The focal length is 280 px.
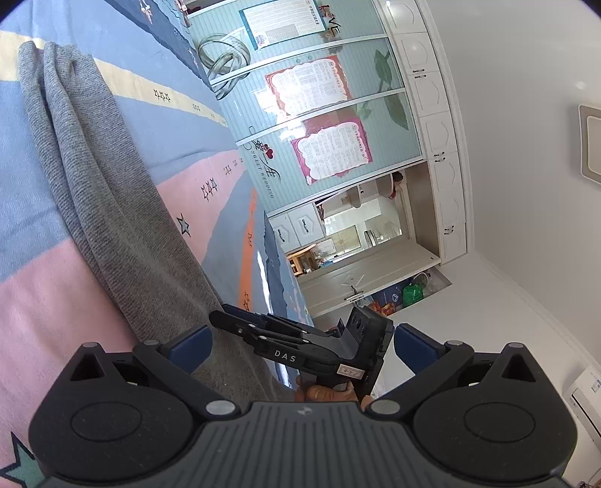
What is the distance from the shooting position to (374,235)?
159.80 inches

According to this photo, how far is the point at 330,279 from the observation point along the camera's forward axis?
136.59 inches

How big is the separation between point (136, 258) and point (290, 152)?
7.503 ft

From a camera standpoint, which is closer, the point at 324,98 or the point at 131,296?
the point at 131,296

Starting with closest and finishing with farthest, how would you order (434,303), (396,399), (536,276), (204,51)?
(396,399) < (204,51) < (536,276) < (434,303)

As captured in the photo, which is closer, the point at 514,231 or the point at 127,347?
the point at 127,347

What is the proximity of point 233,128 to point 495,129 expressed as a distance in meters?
2.316

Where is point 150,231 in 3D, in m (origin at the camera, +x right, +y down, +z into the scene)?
(-0.133, -0.025, 0.218)

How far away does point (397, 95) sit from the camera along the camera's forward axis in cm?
216.1

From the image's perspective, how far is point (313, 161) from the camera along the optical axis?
2.349 meters

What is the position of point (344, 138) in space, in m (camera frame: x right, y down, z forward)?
(0.359, -1.076, 2.298)

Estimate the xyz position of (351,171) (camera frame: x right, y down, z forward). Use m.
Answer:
(0.436, -0.812, 2.445)

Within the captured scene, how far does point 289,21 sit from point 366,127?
119.6 centimetres

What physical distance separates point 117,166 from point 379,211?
157.04 inches

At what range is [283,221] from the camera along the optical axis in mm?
2549

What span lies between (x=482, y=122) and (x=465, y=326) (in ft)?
6.475

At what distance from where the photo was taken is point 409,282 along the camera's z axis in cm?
308.3

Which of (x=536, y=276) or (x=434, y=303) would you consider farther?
(x=434, y=303)

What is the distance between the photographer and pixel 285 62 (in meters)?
1.899

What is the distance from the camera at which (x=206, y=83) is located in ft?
3.552

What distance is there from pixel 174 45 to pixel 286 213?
1928 mm

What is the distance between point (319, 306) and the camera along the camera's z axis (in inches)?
119.17

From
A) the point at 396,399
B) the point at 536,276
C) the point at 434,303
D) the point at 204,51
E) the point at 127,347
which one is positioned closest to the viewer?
the point at 396,399
